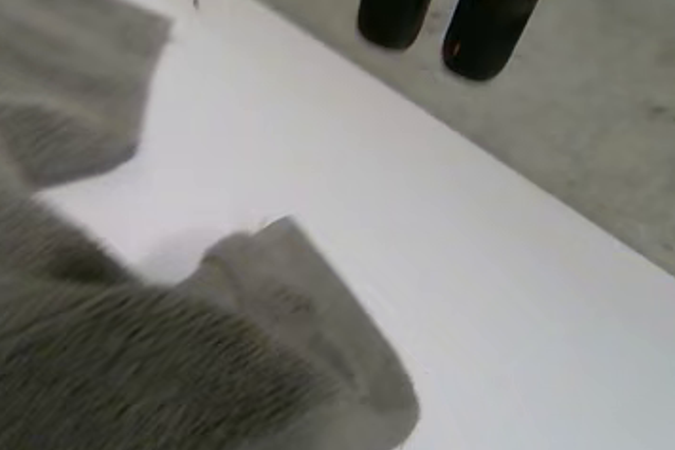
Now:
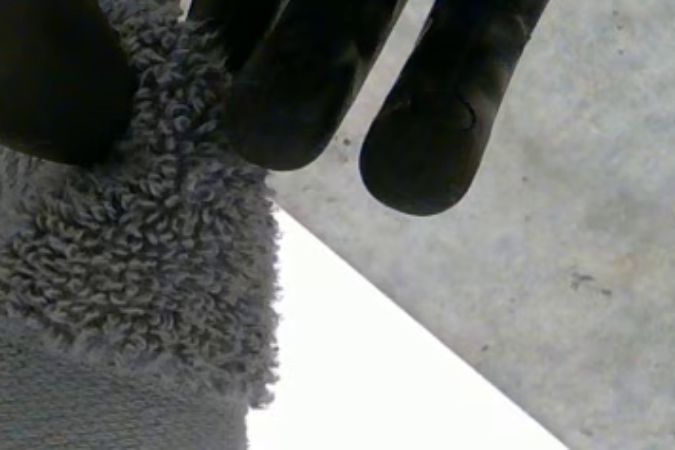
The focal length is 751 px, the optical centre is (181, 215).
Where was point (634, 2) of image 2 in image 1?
out of view
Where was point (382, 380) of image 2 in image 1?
[484, 206]
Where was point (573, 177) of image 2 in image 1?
[645, 20]
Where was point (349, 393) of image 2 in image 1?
[459, 214]
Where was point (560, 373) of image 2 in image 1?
[640, 196]
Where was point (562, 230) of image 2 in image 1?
[636, 69]
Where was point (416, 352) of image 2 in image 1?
[511, 187]
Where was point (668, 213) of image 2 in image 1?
out of view
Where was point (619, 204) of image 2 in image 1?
out of view
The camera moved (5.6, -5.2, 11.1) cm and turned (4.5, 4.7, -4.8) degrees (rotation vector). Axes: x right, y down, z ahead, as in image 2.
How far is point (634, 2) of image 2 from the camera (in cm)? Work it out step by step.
In image 1: out of view, so can't triangulate
Depth ≈ 49.7 cm
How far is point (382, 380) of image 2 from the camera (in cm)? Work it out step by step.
In image 1: (484, 206)
Lens distortion: small
Corrected for the turn = (484, 206) rotated by (-4.5, -4.7, 4.8) degrees = (413, 287)
Shift in y = 287 - 380 = -93 px
Pixels from centre = 287 - 215 = 72 px
Depth = (focal length · move down - pixels from centre · move ahead) / shift = (751 · (-5.2) - 72 · 11.1) / (-93) = (-3905.2 - 799.2) / (-93) = -4704.4 / (-93) = 50.6 cm
